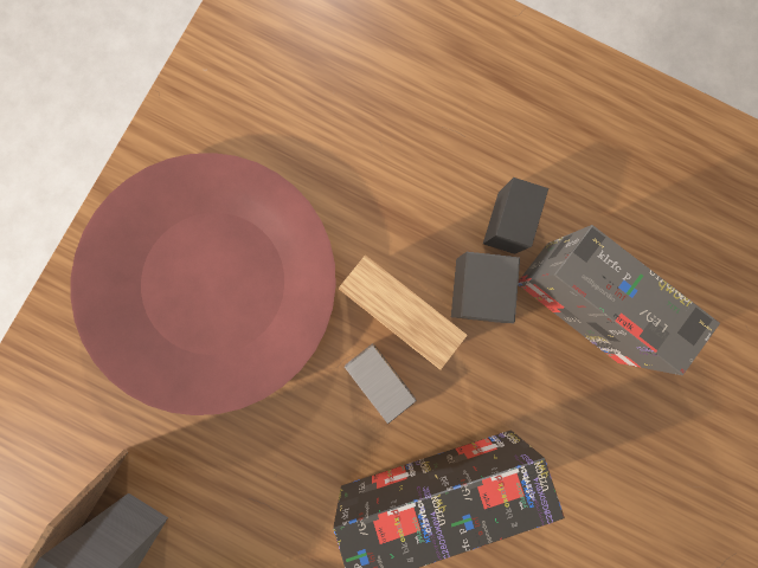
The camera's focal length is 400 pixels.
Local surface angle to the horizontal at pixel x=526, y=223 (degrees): 0 degrees
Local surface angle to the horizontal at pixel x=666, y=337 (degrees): 0 degrees
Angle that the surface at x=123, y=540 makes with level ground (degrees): 90 degrees
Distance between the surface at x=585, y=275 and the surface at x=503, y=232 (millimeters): 69 millimetres
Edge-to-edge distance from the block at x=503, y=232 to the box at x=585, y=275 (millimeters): 17 millimetres
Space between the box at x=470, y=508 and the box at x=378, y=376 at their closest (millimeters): 43 millimetres
